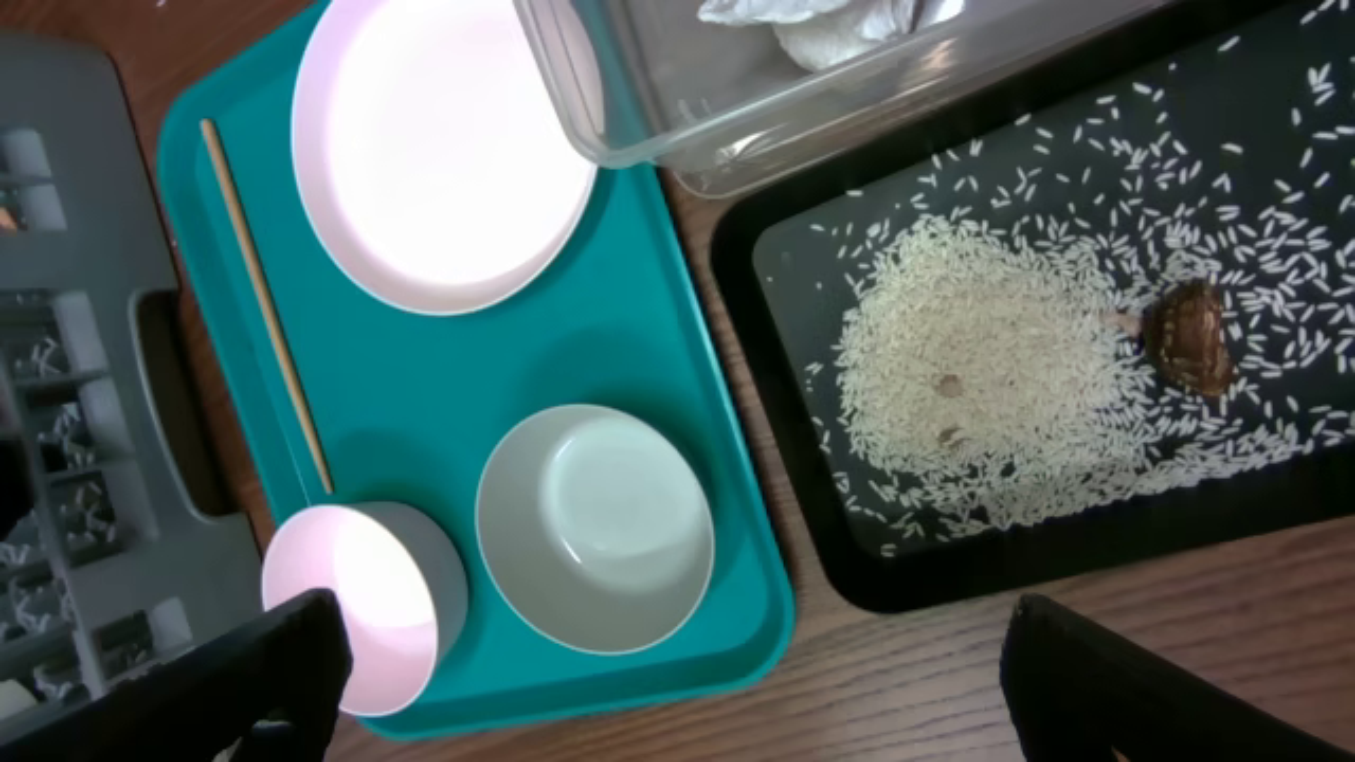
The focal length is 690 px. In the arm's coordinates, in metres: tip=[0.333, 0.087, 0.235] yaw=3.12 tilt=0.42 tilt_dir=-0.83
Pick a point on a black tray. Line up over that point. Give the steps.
Black tray: at (1286, 496)
Going straight down, the gripper lands at: (824, 389)
Gap right in the picture ≈ 0.179 m
Gap up in the picture ≈ -0.031 m
Picture right, in the arm's axes = (cos(yaw), sin(yaw)) = (cos(3.12), sin(3.12)) = (-1.000, 0.022)
Picture up, in the arm's axes = (-sin(yaw), cos(yaw)) = (-0.022, -1.000)
Move = gap right × picture right + gap up × picture up = 0.179 × (-1.000, 0.022) + (-0.031) × (-0.022, -1.000) = (-0.178, 0.035) m
Goal = tip + move = (0.333, 0.087) + (-0.178, 0.035) = (0.155, 0.122) m
Distance to move = √((-0.178)² + 0.035²) = 0.181 m
Lined up to begin with (within 0.02 m)? 0.181 ≥ 0.02, so no
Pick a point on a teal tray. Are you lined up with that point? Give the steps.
Teal tray: at (420, 384)
Going straight down, the gripper lands at: (824, 389)
Gap right in the picture ≈ -0.228 m
Gap up in the picture ≈ -0.009 m
Picture right, in the arm's axes = (cos(yaw), sin(yaw)) = (cos(3.12), sin(3.12)) = (-1.000, 0.022)
Picture up, in the arm's axes = (-sin(yaw), cos(yaw)) = (-0.022, -1.000)
Move = gap right × picture right + gap up × picture up = -0.228 × (-1.000, 0.022) + (-0.009) × (-0.022, -1.000) = (0.228, 0.004) m
Goal = tip + move = (0.333, 0.087) + (0.228, 0.004) = (0.561, 0.091) m
Distance to move = √(0.228² + 0.004²) = 0.228 m
Lined up (within 0.02 m)? 0.228 ≥ 0.02, so no
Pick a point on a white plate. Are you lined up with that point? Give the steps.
White plate: at (445, 178)
Going straight down, the gripper lands at: (824, 389)
Gap right in the picture ≈ -0.202 m
Gap up in the picture ≈ 0.105 m
Picture right, in the arm's axes = (cos(yaw), sin(yaw)) = (cos(3.12), sin(3.12)) = (-1.000, 0.022)
Picture up, in the arm's axes = (-sin(yaw), cos(yaw)) = (-0.022, -1.000)
Move = gap right × picture right + gap up × picture up = -0.202 × (-1.000, 0.022) + 0.105 × (-0.022, -1.000) = (0.200, -0.109) m
Goal = tip + move = (0.333, 0.087) + (0.200, -0.109) = (0.533, -0.022) m
Distance to move = √(0.200² + (-0.109)²) = 0.228 m
Lined up (within 0.02 m)? 0.228 ≥ 0.02, so no
